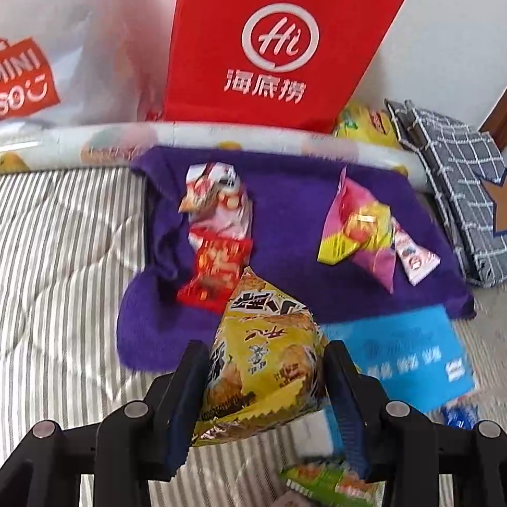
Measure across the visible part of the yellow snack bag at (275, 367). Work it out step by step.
Actual size ≈ 3.9 cm
Edge pixels: (211, 354), (322, 378)
Apparent size = sqrt((322 - 211)^2 + (378 - 354)^2) = 114 px
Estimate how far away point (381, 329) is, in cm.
22.3
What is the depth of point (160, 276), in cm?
22.5
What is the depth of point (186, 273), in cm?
26.2
